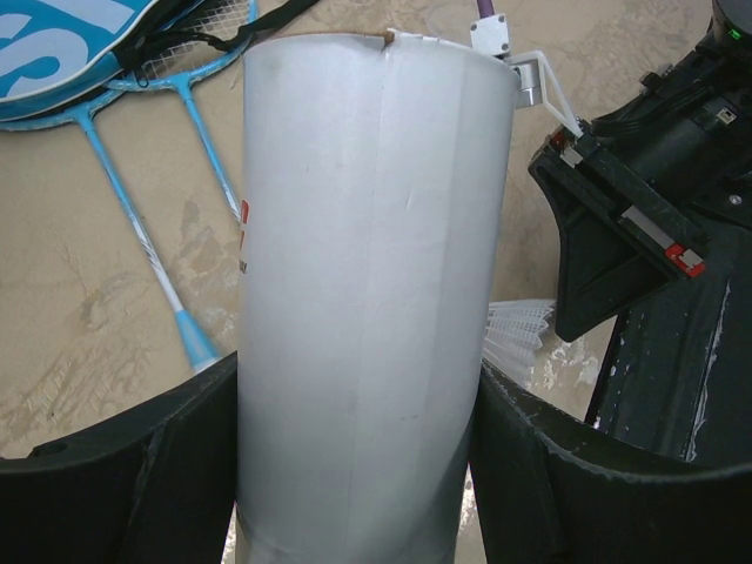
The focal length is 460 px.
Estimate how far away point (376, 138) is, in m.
0.083
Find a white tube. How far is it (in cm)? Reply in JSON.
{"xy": [377, 135], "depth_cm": 8.3}
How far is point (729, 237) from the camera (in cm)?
36.4
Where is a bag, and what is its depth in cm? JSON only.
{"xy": [61, 46], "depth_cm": 36.0}
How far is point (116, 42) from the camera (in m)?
0.359
